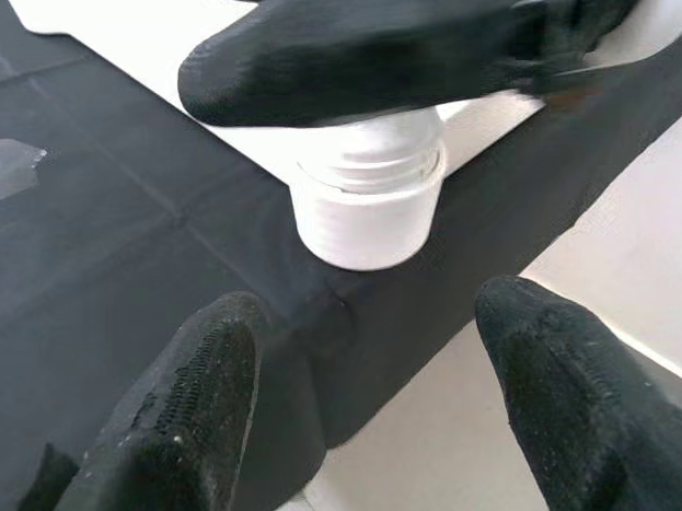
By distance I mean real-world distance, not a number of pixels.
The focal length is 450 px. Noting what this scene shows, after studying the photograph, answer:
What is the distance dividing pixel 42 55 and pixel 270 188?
231 mm

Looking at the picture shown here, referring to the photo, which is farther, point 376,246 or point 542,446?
point 376,246

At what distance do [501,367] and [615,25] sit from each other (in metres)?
0.066

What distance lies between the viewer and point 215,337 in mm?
79

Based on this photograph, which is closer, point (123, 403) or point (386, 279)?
point (123, 403)

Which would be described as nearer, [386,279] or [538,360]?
[538,360]

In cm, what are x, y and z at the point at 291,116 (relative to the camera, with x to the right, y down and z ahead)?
(-0.9, -2.5, 8.0)

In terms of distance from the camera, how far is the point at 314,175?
15.8cm

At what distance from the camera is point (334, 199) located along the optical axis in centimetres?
15.9

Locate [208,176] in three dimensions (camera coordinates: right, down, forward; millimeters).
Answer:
(-71, -42, 238)

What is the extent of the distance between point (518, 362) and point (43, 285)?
7.64 inches

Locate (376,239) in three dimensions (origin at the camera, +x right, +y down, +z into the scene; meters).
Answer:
(0.014, -0.006, 0.175)

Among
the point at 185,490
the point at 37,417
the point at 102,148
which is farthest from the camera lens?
the point at 102,148

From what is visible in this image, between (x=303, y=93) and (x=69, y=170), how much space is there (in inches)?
8.55

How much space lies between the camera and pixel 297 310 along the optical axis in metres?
0.188

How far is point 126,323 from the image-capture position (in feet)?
0.589

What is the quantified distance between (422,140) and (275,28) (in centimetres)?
8.3

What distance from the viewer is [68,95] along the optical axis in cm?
28.8

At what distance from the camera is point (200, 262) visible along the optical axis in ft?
0.661

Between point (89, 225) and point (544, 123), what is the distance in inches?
9.83

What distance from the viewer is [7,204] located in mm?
222

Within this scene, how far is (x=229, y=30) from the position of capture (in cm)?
7.5

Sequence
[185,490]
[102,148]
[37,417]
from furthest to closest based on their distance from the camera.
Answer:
[102,148] → [37,417] → [185,490]
